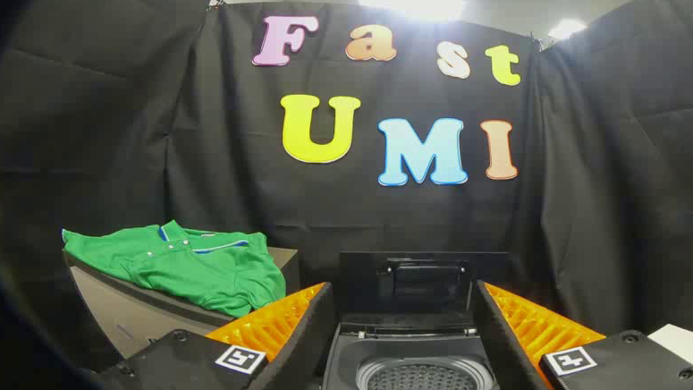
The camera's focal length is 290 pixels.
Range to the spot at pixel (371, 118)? It's roughly 116.3cm from the lens.
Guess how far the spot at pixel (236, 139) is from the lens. Somewhere near 111.6cm.
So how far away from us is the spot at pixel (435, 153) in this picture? I'd say 112.2cm.
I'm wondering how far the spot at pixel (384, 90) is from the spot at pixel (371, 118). Best guess: 15.6cm.
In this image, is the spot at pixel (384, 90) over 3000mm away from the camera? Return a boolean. false
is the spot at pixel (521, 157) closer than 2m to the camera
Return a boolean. true
